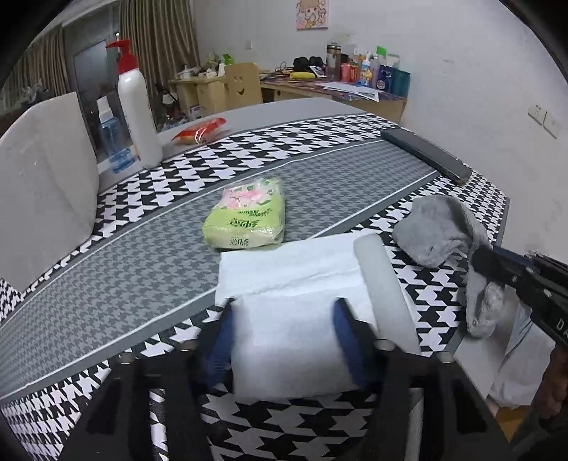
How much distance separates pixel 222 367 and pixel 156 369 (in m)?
0.029

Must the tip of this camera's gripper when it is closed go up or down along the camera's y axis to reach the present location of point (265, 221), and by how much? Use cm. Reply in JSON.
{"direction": "up", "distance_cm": 5.2}

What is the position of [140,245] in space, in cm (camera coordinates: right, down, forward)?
(-12.7, -0.1, 16.1)

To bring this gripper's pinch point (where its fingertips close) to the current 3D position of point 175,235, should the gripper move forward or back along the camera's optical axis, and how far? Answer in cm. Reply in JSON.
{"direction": "forward", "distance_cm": 3.7}

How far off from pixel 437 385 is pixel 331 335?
0.218ft

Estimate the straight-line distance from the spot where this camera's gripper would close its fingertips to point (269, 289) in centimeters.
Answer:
1.3

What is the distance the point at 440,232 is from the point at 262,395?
0.532 feet

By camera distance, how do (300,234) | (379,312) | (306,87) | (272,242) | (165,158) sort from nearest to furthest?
(379,312) < (272,242) < (300,234) < (165,158) < (306,87)

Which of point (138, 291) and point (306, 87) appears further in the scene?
point (306, 87)

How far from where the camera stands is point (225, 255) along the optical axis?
5.77 inches

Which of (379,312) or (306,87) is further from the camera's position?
(306,87)

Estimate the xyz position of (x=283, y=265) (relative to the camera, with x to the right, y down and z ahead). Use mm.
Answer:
(-1, 12, 141)

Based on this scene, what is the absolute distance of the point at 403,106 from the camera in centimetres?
83.0

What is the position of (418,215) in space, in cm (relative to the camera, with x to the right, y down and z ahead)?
(10.8, -2.5, 15.4)

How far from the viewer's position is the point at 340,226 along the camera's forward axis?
0.174m

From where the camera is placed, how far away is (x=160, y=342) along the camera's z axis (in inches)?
4.35

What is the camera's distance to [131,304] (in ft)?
0.411

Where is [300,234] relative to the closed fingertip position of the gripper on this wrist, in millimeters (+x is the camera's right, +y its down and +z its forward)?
(12, -44, 36)

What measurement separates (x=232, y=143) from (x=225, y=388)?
0.296 metres

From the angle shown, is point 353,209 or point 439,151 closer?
point 353,209

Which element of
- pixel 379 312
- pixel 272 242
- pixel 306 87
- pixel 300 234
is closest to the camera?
pixel 379 312

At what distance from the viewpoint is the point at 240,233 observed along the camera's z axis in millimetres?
143

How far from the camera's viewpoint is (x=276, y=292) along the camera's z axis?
0.129m

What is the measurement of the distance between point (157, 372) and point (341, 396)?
0.090 m

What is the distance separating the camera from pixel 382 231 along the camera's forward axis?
0.171m

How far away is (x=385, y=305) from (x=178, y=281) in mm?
137

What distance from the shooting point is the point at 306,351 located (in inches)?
4.14
